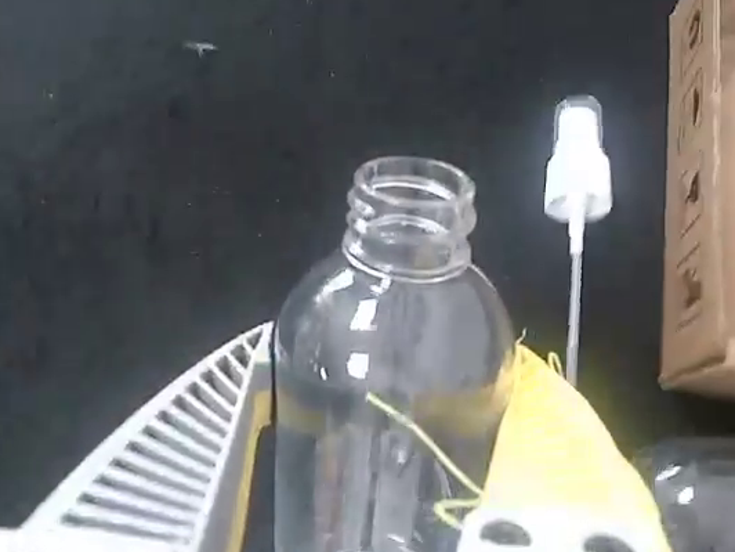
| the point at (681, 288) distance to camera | 20.7 cm |
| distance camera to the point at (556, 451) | 9.7 cm |
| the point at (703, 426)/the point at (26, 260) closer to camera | The point at (703, 426) |
